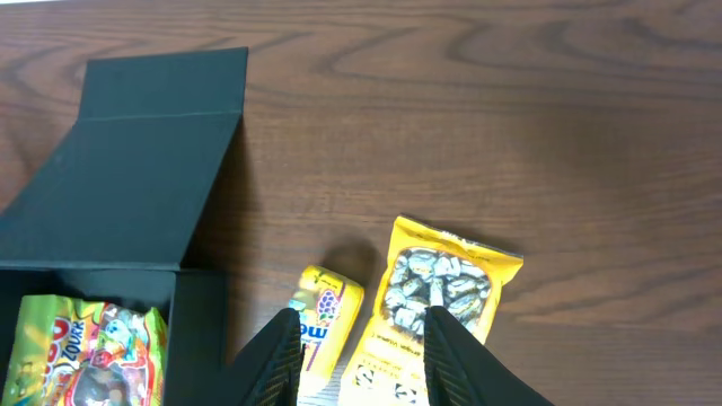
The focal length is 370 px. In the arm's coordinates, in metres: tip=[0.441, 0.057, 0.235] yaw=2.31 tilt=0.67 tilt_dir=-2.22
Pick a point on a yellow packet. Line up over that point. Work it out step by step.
Yellow packet: at (449, 272)
Going straight down, the gripper lands at: (396, 302)
Error right in the picture ≈ 0.044 m
Error up in the picture ≈ 0.023 m
Picture right, in the arm's axes = (cos(yaw), sin(yaw)) = (cos(2.31), sin(2.31)) = (-0.674, 0.739)
Picture up, in the arm's axes = (-sin(yaw), cos(yaw)) = (-0.739, -0.674)
Move = error right * picture right + error up * picture up = 0.044 * (-0.674, 0.739) + 0.023 * (-0.739, -0.674) = (-0.047, 0.017) m
New position = tip + move = (0.441, 0.057) + (-0.047, 0.017) = (0.394, 0.074) m
Distance to move = sqrt((-0.047)^2 + 0.017^2) = 0.050 m
Lined up to begin with (within 0.02 m)? 0.050 >= 0.02, so no
